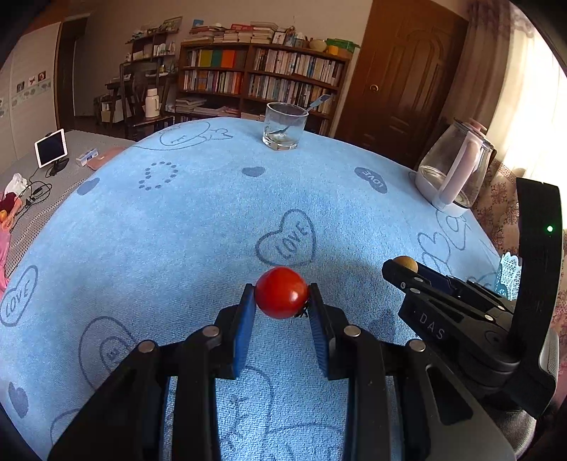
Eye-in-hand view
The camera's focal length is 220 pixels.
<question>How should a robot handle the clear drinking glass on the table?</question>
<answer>Grip it gently but securely and keep it upright, since it could break.</answer>
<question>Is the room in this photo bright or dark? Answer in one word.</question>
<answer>Bright</answer>
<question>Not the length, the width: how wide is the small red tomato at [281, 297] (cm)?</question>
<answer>2.8 cm</answer>
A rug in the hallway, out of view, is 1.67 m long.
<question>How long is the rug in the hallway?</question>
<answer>The rug in the hallway is 1.67 m long.</answer>
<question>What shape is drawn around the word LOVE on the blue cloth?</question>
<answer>It is a heart shape.</answer>
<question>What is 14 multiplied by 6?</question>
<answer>14 multiplied by 6 is 84.</answer>
